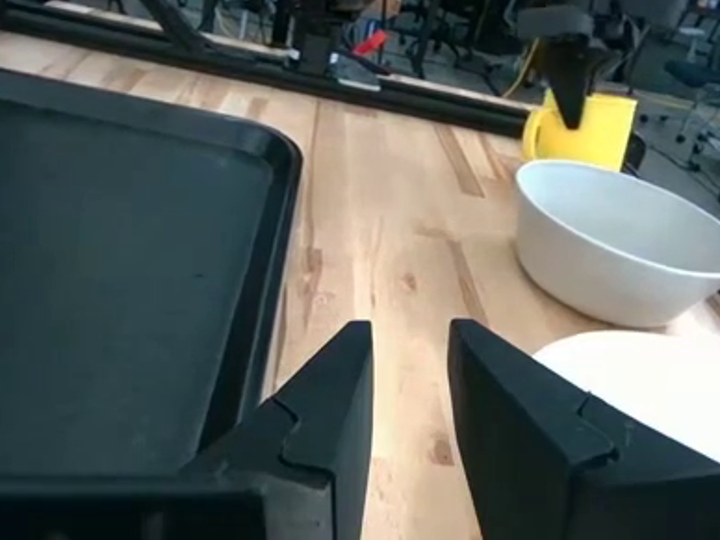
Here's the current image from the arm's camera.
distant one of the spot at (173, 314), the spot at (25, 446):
The spot at (173, 314).
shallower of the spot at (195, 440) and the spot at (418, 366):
The spot at (195, 440).
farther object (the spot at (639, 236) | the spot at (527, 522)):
The spot at (639, 236).
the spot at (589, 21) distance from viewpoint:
46 cm.
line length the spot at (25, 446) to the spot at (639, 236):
44 cm.
